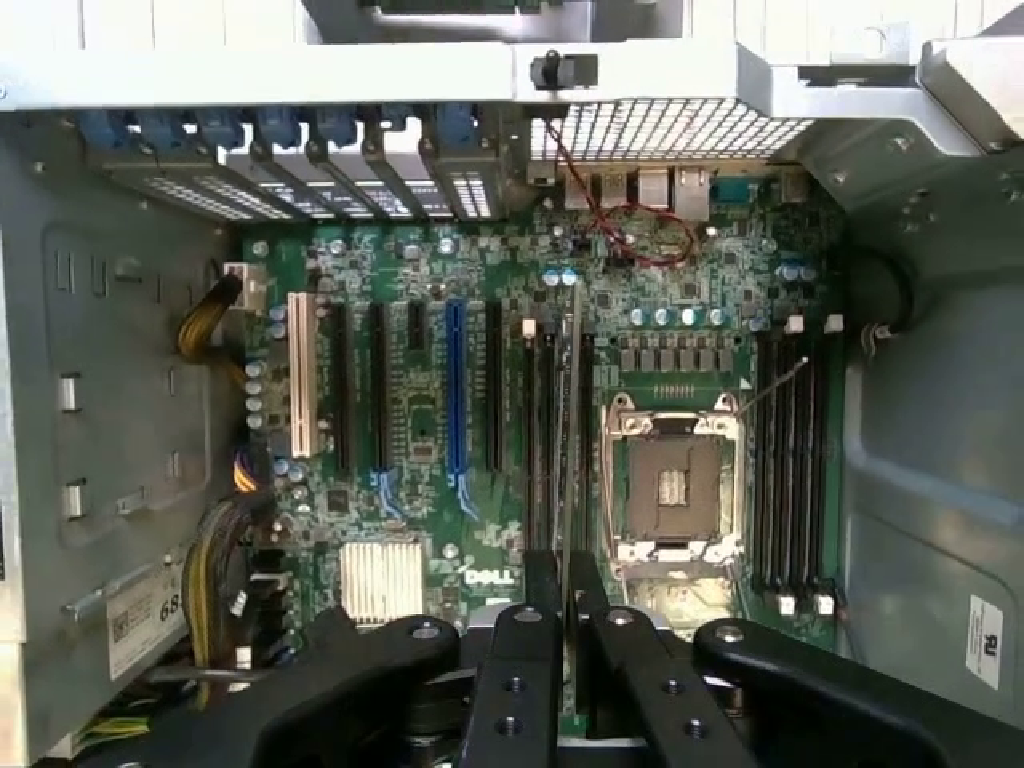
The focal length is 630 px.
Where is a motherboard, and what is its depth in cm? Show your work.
Pixel: (453, 376)
Edges: (247, 409), (837, 409)
Span in pixels = 837 - 247 = 590 px
Actual span: about 31.5 cm
Depth = focal length * actual span / span in pixels = 630 * 31.5 / 590 = 33.6 cm
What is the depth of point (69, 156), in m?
0.217
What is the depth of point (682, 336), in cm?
33.4
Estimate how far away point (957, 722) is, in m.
0.078
